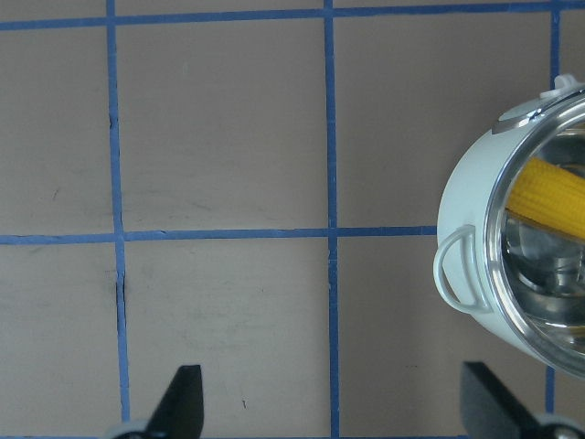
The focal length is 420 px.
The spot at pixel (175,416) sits 0.115m from the camera.
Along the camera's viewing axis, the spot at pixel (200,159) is 0.468m out.
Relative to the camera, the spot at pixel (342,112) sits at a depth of 0.461m.
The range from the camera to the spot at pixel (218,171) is 0.468m.
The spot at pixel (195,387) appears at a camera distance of 0.135m.
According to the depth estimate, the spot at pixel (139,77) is 0.466m from the camera.
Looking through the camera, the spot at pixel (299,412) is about 0.479m away.
